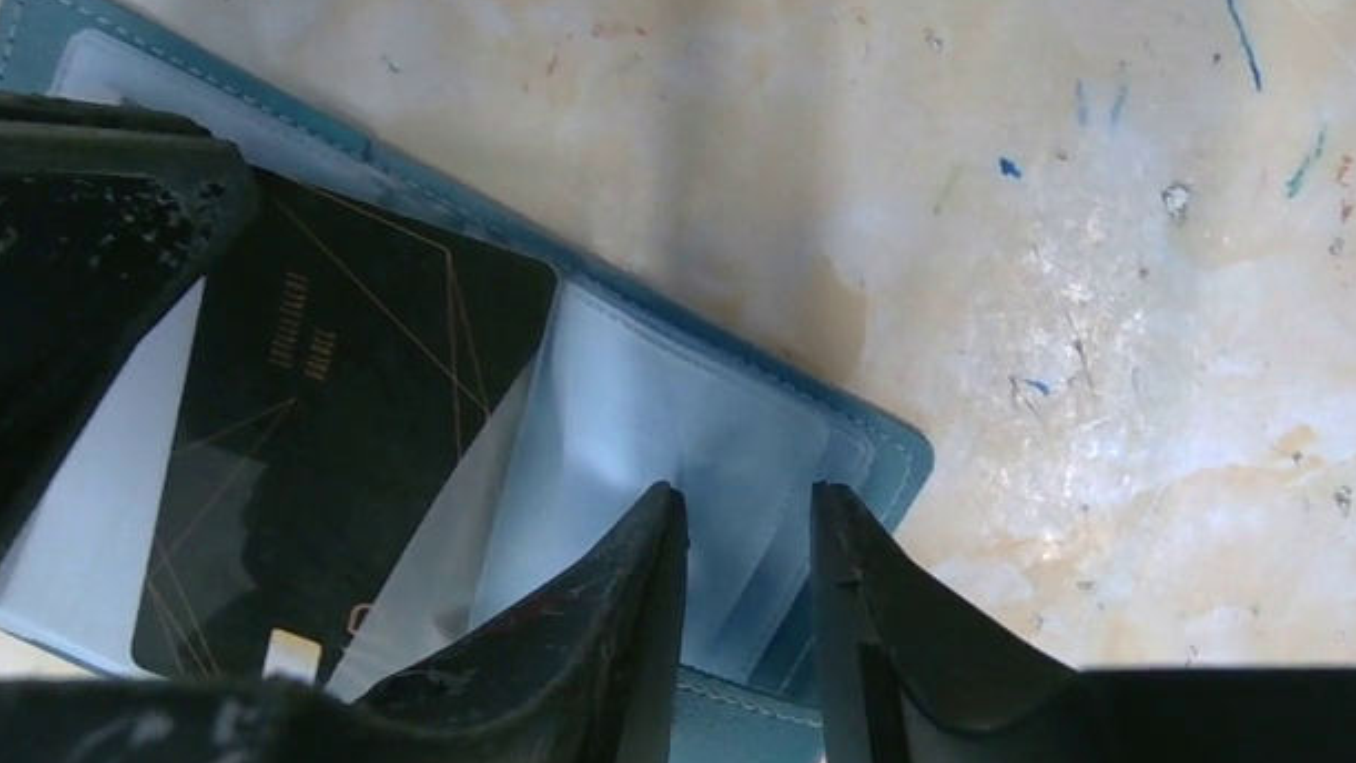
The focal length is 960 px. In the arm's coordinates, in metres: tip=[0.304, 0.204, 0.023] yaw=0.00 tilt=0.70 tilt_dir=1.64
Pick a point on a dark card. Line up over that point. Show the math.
Dark card: pixel (373, 318)
Spot straight below the gripper: (755, 488)
Offset right in the image ≈ -0.059 m
Offset up in the image ≈ 0.028 m
Image right, in the arm's axes = (cos(yaw), sin(yaw)) = (cos(0.00), sin(0.00)) = (1.000, 0.000)
Image up, in the arm's axes = (-sin(yaw), cos(yaw)) = (0.000, 1.000)
Move = offset right × image right + offset up × image up = -0.059 × (1.000, 0.000) + 0.028 × (0.000, 1.000) = (-0.059, 0.028) m
New position = tip + move = (0.304, 0.204) + (-0.059, 0.028) = (0.245, 0.232) m
Length of the move = √((-0.059)² + 0.028²) = 0.065 m
Already lined up (within 0.02 m)? 0.065 ≥ 0.02, so no
